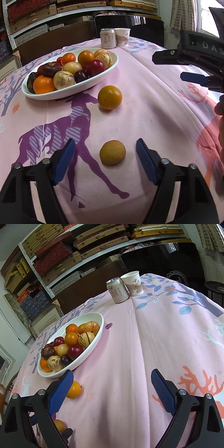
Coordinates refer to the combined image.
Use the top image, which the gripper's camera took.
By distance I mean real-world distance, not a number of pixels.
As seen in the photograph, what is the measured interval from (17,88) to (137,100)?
377 millimetres

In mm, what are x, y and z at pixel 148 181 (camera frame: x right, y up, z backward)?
(43, -79, -98)

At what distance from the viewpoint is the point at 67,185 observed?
0.10 meters

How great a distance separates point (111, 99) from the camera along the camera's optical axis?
0.487 ft

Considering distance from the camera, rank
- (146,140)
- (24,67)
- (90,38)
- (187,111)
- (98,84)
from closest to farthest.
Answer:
(146,140)
(187,111)
(98,84)
(24,67)
(90,38)

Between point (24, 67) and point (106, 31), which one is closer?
point (106, 31)

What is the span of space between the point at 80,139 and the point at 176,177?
12.2 cm

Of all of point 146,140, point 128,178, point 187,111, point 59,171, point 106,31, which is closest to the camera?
point 59,171

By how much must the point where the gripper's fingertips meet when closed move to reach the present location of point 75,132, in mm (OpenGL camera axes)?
(-43, 7, -14)

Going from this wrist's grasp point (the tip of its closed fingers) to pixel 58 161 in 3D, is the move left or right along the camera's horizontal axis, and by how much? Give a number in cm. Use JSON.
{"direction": "left", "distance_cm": 3.4}

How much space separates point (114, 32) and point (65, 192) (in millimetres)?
499

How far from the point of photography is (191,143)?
0.386 ft

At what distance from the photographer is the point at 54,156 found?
76mm

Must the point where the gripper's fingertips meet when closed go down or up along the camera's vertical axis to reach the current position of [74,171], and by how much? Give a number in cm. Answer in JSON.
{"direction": "down", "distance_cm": 3.5}

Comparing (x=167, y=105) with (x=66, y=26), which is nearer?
(x=167, y=105)

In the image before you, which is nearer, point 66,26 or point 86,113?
point 86,113

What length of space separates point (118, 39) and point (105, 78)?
288mm

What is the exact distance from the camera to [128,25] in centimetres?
193.2

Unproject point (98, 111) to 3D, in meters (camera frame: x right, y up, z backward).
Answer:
(-0.021, 0.000, -0.167)

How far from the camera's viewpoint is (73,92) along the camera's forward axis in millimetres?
167

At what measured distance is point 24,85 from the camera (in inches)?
7.41

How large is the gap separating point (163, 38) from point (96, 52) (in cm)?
149.7

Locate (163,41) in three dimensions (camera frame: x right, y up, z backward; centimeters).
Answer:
(76.8, 102.0, -114.8)

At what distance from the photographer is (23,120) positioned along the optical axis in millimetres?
158

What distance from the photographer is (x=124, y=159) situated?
0.388ft

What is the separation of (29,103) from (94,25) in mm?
1110

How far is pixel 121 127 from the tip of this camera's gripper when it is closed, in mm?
33
